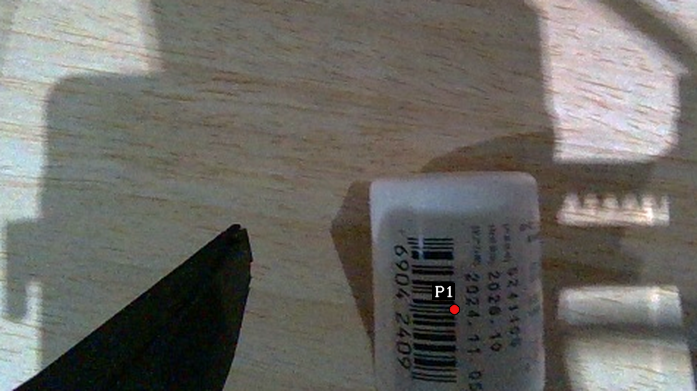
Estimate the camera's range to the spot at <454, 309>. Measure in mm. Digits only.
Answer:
89
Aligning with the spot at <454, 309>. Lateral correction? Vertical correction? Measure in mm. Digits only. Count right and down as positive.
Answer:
[-5, 0]
